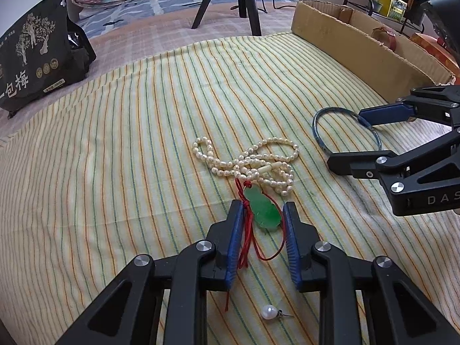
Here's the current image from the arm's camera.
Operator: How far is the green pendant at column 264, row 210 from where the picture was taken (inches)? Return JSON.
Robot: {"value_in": 4.8}
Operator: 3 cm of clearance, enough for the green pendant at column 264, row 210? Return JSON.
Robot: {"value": true}
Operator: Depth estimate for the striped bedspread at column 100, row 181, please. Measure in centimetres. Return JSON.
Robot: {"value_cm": 11.7}
